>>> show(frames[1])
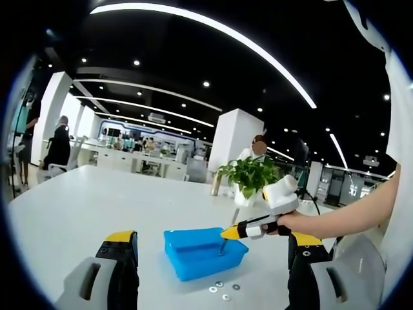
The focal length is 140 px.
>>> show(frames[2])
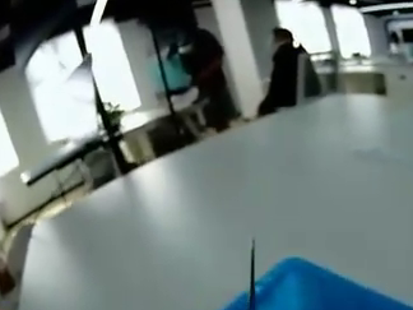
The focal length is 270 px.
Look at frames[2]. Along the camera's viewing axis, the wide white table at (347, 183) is 0.33 m out.
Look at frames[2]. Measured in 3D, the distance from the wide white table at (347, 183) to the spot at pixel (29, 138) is 4.10 m.
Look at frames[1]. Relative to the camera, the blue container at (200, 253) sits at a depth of 0.29 m.
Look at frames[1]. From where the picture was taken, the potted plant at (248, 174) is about 0.73 m away.
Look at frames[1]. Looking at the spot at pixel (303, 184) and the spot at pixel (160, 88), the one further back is the spot at pixel (160, 88).
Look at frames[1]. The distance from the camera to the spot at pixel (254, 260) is 0.30 m.
